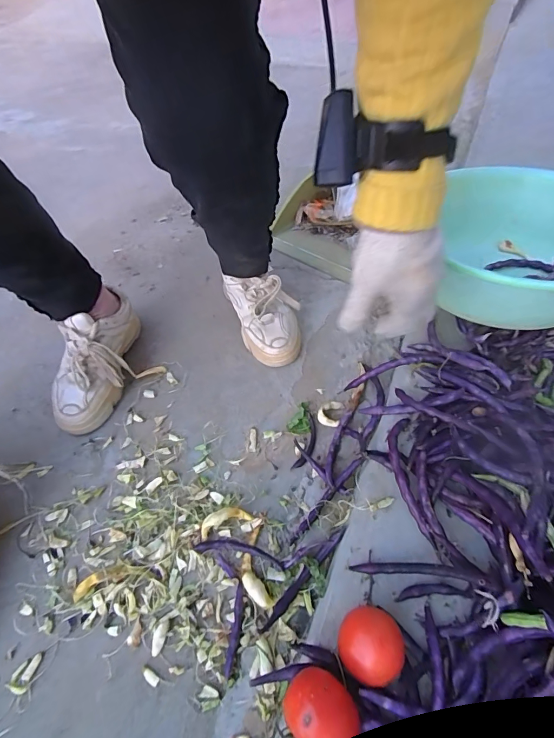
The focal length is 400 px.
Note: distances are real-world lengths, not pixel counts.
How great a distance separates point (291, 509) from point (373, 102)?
426 millimetres

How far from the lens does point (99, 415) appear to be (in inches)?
22.37

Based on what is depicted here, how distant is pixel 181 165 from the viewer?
1.150 ft

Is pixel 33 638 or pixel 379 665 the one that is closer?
pixel 379 665

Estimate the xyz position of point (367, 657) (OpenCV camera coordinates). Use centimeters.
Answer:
(7.1, 22.8, 31.6)

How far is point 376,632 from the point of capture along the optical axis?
1.064ft

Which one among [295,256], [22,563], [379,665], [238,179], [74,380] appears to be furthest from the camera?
[295,256]

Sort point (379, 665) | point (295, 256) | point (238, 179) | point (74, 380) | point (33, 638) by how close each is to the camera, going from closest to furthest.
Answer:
1. point (379, 665)
2. point (238, 179)
3. point (33, 638)
4. point (74, 380)
5. point (295, 256)

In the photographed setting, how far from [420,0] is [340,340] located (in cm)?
45.1

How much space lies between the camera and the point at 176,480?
51.5 centimetres

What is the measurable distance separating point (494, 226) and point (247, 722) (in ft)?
2.483

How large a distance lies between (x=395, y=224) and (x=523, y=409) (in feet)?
0.913

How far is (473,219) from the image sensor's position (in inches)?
27.42

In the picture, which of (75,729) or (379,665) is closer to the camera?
(379,665)

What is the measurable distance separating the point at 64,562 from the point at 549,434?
56.5 cm

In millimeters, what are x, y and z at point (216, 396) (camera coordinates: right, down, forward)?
(-91, 42, 597)

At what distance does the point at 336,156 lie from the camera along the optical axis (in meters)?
0.327

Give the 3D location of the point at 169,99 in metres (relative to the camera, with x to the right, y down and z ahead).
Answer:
(-0.083, -0.209, 0.310)

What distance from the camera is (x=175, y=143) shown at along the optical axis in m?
0.330

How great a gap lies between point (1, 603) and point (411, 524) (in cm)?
45.2

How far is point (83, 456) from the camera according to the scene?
543 mm

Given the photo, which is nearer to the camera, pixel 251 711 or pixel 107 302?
pixel 251 711

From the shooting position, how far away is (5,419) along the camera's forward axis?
0.584m
